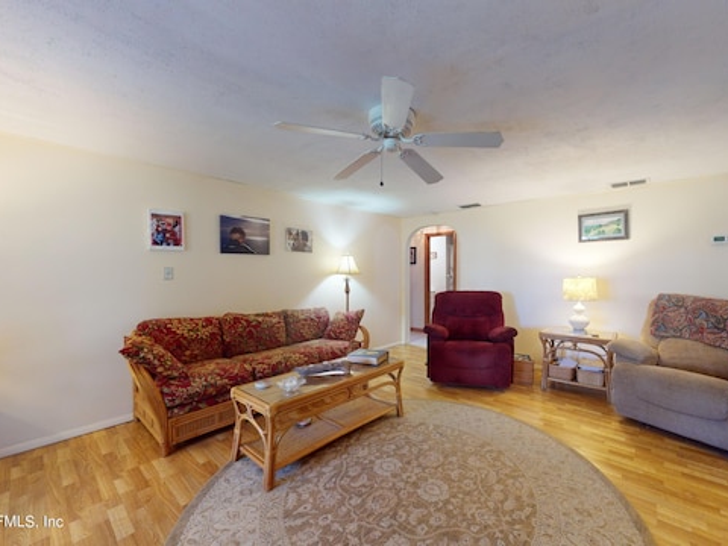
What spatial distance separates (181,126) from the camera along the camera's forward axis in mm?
2306

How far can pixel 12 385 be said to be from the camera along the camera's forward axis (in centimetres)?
263

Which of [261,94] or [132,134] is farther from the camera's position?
[132,134]

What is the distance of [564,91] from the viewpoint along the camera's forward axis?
153 centimetres

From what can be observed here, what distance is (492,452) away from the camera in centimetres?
206

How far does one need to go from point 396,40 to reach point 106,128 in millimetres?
2142

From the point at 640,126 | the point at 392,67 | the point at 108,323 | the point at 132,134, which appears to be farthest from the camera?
the point at 108,323

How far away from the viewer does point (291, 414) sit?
2.30m

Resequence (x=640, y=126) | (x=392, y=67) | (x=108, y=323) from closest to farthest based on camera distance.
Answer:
(x=392, y=67) < (x=640, y=126) < (x=108, y=323)

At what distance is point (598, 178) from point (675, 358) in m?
1.80

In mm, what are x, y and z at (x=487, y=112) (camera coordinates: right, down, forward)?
(766, -960, 1792)

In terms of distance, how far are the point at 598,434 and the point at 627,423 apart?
0.37 meters

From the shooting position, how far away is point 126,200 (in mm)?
3029

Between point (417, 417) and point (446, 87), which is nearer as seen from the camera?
point (446, 87)

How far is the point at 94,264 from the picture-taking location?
290cm

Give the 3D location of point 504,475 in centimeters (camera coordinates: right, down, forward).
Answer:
(89, 125, 182)

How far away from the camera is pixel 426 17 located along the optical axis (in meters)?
1.16

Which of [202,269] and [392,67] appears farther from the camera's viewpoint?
[202,269]

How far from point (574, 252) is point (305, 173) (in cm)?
323

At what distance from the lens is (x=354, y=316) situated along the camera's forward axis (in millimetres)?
3849

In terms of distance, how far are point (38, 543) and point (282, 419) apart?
1148mm

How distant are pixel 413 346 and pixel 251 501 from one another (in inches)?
148

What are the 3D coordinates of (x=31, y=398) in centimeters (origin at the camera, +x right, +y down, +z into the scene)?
(-235, 91, 267)
